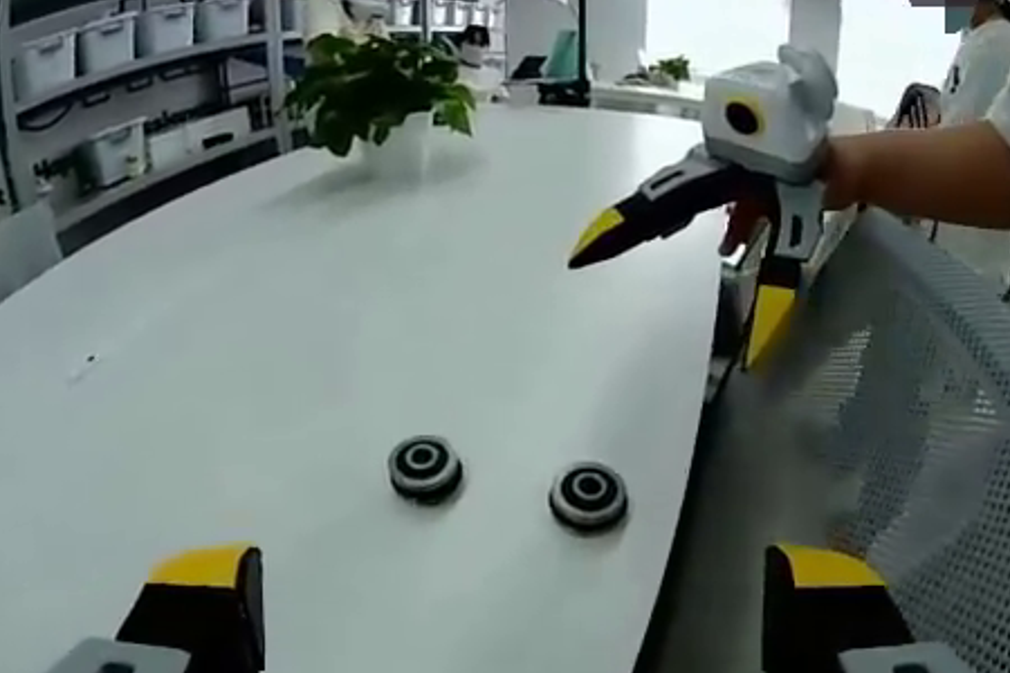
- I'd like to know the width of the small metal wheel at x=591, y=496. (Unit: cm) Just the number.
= 4.2
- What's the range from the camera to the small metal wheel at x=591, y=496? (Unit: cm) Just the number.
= 25.0
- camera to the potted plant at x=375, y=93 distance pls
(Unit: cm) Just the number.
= 72.4
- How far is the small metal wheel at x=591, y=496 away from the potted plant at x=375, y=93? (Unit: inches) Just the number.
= 30.2
